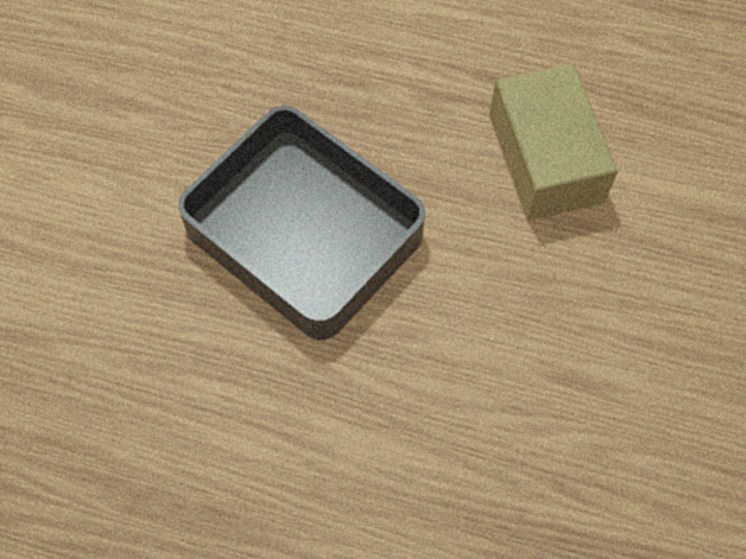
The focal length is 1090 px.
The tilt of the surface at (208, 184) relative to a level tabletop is 89°.
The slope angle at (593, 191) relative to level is 90°.
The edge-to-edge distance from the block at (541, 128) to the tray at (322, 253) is 5.2 cm.
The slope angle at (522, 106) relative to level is 0°.
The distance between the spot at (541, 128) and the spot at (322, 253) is 12.3 cm.
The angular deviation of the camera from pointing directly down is 25°.
